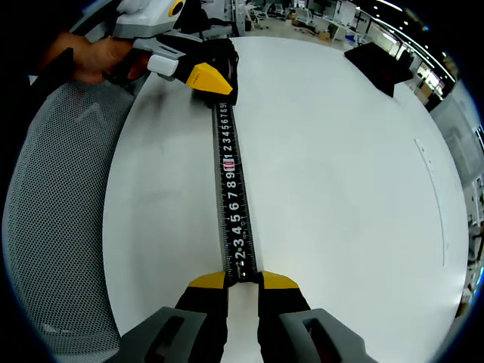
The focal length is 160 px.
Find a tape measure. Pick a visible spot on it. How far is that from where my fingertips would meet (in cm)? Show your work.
Where the fingertips would meet: at (249, 265), depth ≈ 12.5 cm
Tape measure: at (240, 268), depth ≈ 10.6 cm
Ahead = object depth - fingertip depth = 10.6 - 12.5 = -1.9 cm
Right of the fingertips ≈ -0.7 cm
Down from the fingertips ≈ -0.7 cm
Distance = sqrt(ahead^2 + right^2 + down^2) = sqrt((-1.9)^2 + (-0.7)^2 + (-0.7)^2) = 2.1 cm
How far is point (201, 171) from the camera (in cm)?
16.1
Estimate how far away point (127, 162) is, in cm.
17.1
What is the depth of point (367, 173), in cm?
15.7
